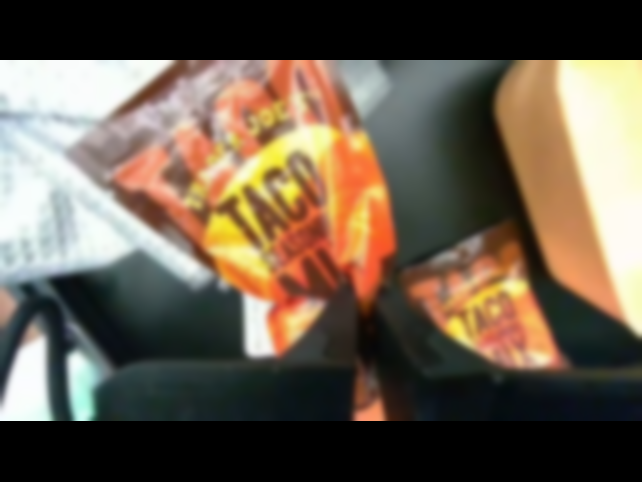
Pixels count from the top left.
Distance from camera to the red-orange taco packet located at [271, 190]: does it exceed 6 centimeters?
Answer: yes
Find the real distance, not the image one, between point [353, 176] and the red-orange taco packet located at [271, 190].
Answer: roughly 2.6 centimeters
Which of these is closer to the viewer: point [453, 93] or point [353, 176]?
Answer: That would be point [353, 176].
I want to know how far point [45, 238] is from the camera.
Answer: 15.9 centimeters, roughly.
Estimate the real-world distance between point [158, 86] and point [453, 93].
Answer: approx 14.9 centimeters
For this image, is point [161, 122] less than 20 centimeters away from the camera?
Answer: yes
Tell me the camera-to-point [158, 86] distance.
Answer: 9.8 centimeters.
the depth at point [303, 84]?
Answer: Maybe 9.5 centimeters.
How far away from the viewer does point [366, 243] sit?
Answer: It's about 9.4 centimeters away.
